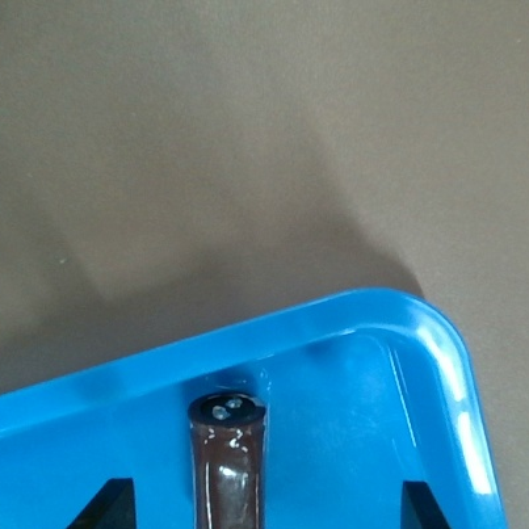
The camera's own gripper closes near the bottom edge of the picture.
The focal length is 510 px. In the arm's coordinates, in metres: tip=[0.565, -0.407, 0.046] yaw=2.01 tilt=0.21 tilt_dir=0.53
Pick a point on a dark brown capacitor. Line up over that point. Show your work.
Dark brown capacitor: at (230, 479)
Where the gripper would land: (270, 456)
Offset right in the image ≈ -0.015 m
Offset up in the image ≈ -0.004 m
Image right, in the arm's axes = (cos(yaw), sin(yaw)) = (cos(2.01), sin(2.01)) = (-0.425, 0.905)
Image up, in the arm's axes = (-sin(yaw), cos(yaw)) = (-0.905, -0.425)
Move = offset right * image right + offset up * image up = -0.015 * (-0.425, 0.905) + (-0.004) * (-0.905, -0.425) = (0.010, -0.012) m
Goal = tip + move = (0.565, -0.407) + (0.010, -0.012) = (0.575, -0.419) m
Length of the move = sqrt(0.010^2 + (-0.012)^2) = 0.016 m
Lined up already (within 0.02 m)? 0.016 < 0.02, so yes
